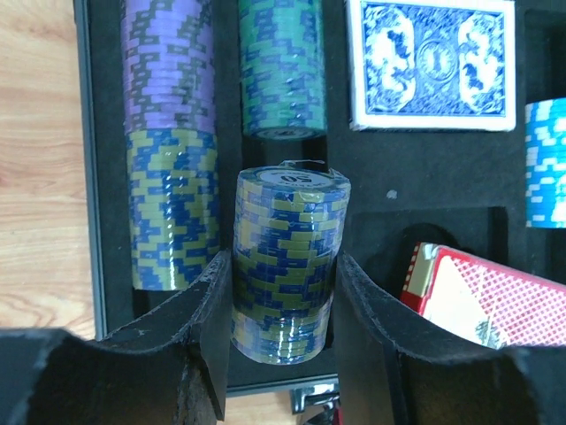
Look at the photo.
**Could you tell me how far apart pixel x=353, y=132 and pixel x=325, y=325 really are?**
9.6 centimeters

**Can you tell how far pixel x=180, y=138 is from the camera?**
15.7 centimeters

**Give me the depth of pixel x=353, y=132.**
18.6 centimeters

**Give me the depth of pixel x=84, y=105.**
16.3 centimeters

**depth of pixel x=439, y=42**
18.7 centimeters

**Let me know how far beyond pixel x=137, y=249 pixel x=11, y=78 sits along the viewing direction.**
4.3 centimeters

**How far from the camera would you say pixel x=325, y=325 is?**
13.6 centimeters

